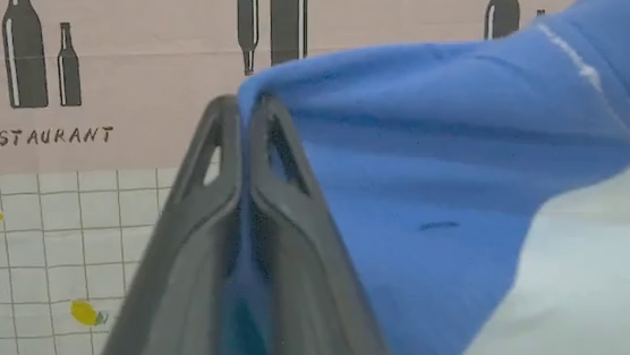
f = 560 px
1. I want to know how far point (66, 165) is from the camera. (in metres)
0.653 m or so.
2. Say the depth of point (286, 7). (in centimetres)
Around 64.4 cm.
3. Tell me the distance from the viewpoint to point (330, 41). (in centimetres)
The depth is 64.6 cm.
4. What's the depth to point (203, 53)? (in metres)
I'd say 0.642 m.
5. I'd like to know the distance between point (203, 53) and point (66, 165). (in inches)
8.6 in or so.
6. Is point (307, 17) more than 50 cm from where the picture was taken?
Yes.
